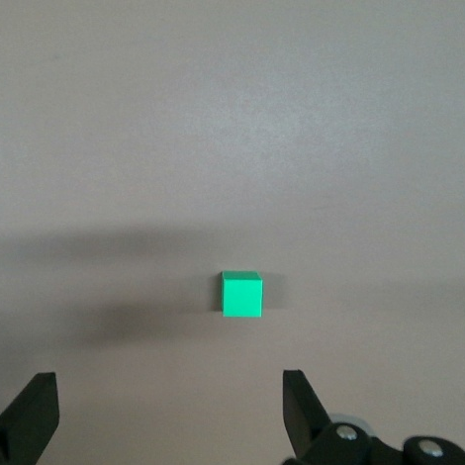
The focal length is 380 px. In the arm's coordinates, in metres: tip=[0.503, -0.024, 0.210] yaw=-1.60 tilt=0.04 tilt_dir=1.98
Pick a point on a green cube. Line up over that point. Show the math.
Green cube: at (243, 286)
Spot straight below the gripper: (191, 270)
Error right in the picture ≈ 0.048 m
Error up in the picture ≈ -0.008 m
Picture right, in the arm's axes = (cos(yaw), sin(yaw)) = (cos(-1.60), sin(-1.60)) = (-0.029, -1.000)
Picture up, in the arm's axes = (-sin(yaw), cos(yaw)) = (1.000, -0.029)
Move = error right * picture right + error up * picture up = 0.048 * (-0.029, -1.000) + (-0.008) * (1.000, -0.029) = (-0.009, -0.048) m
New position = tip + move = (0.503, -0.024) + (-0.009, -0.048) = (0.494, -0.072) m
Distance to move = sqrt((-0.009)^2 + (-0.048)^2) = 0.049 m
Lined up already (within 0.02 m)? 0.049 >= 0.02, so no
